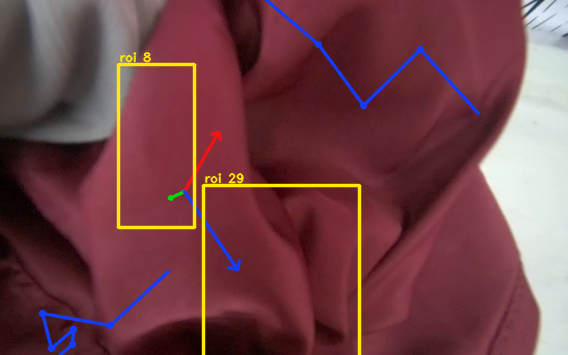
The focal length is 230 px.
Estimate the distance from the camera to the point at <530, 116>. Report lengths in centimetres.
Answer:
14.4 cm
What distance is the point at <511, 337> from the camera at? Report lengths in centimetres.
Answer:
10.0 cm
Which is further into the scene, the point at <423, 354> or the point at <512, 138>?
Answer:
the point at <512, 138>
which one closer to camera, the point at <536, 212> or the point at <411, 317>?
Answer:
the point at <411, 317>
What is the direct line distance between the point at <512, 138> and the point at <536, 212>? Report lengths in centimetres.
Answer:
3.7 cm
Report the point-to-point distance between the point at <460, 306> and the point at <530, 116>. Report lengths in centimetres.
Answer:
11.2 cm
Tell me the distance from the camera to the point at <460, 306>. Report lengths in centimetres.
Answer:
9.9 cm
